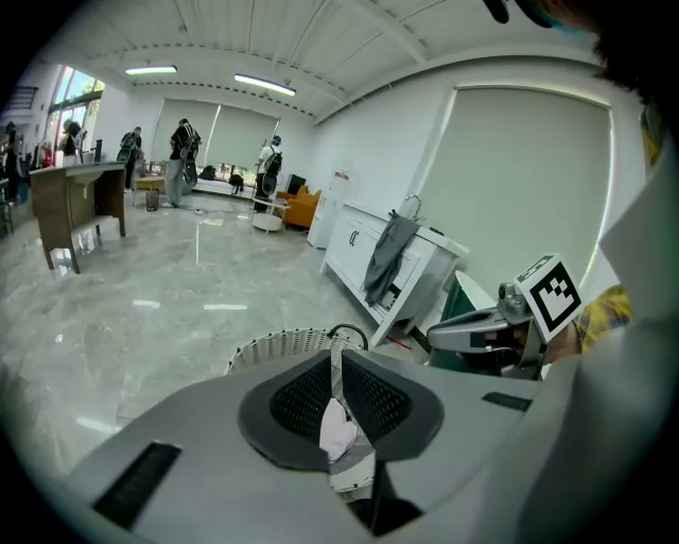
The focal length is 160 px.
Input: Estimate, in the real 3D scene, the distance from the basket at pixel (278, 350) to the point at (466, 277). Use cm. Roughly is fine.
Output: 97 centimeters
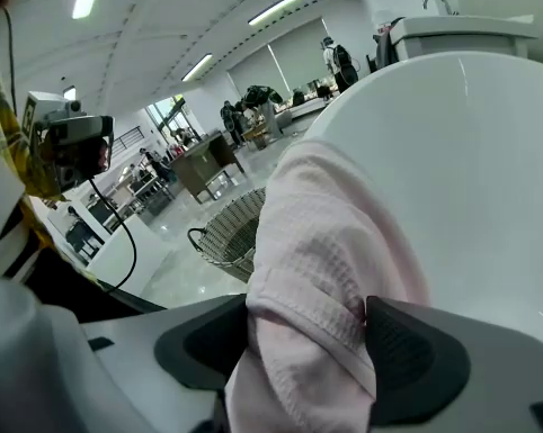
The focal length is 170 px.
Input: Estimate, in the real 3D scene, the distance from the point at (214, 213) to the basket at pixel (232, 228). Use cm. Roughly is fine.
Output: 134 centimeters
